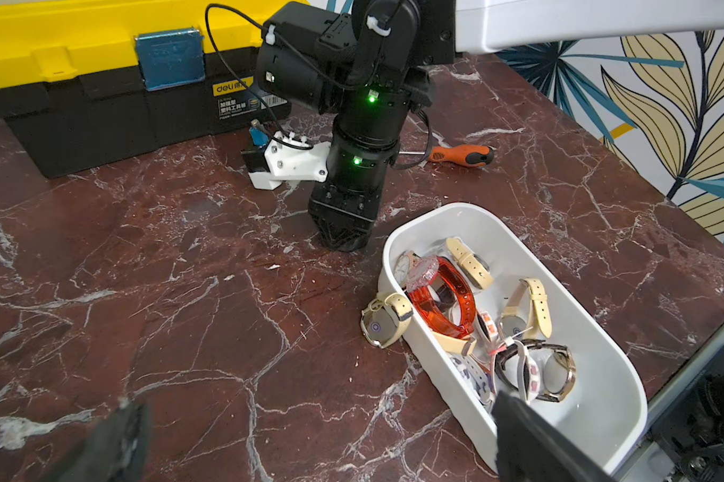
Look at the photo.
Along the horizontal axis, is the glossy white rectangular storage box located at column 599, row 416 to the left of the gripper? no
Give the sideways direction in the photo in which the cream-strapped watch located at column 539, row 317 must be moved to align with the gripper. left
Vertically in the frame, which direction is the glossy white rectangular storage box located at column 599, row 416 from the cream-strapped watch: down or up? down
